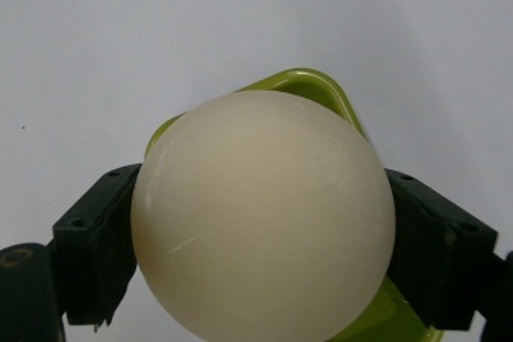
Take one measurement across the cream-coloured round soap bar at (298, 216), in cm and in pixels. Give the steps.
Real size ≈ 6.3 cm
Endpoints: (132, 216), (394, 216)
Apparent size = 394 - 132 = 262 px
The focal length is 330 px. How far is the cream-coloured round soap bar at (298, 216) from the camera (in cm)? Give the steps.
Distance from the camera = focal length · real size / apparent size = 330 · 6.3 / 262 = 7.9 cm
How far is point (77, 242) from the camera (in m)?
0.06
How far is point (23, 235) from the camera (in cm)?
17.6
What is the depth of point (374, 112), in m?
0.17
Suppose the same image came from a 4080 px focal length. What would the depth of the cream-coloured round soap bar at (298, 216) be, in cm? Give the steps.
Distance from the camera = focal length · real size / apparent size = 4080 · 6.3 / 262 = 98.1 cm
